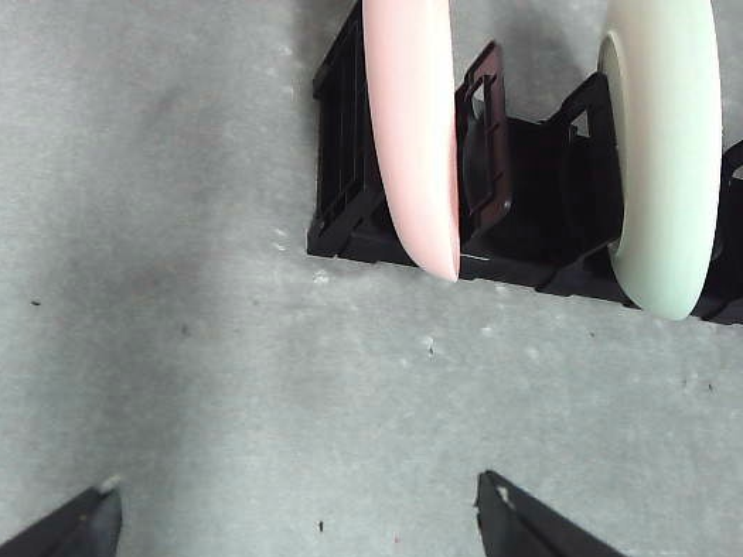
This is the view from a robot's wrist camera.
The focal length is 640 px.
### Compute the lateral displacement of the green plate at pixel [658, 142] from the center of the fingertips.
right 6.1 in

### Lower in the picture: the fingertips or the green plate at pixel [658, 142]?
the fingertips

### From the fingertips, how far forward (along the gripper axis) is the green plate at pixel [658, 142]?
7.5 in

